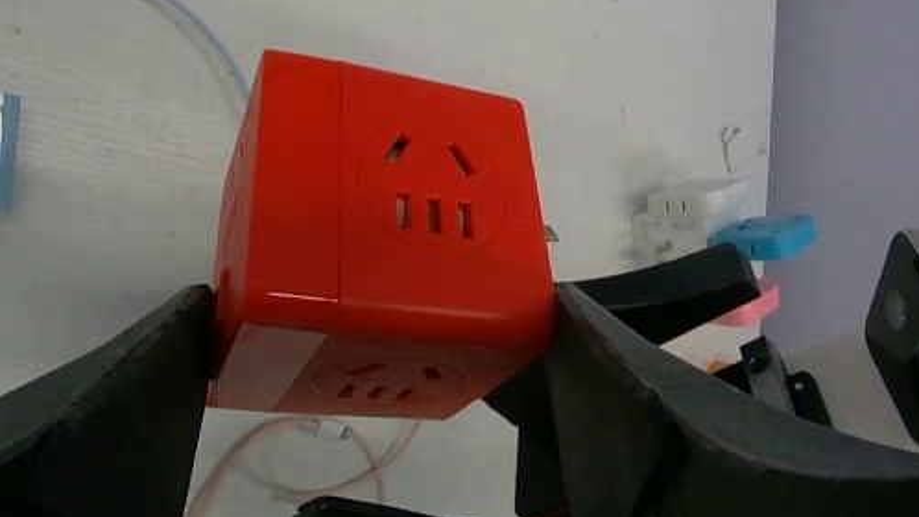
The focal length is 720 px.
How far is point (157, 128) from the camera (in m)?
0.307
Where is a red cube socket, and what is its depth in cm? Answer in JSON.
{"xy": [384, 283], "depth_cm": 12.1}
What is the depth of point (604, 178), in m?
0.528
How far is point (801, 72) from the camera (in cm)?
76.4
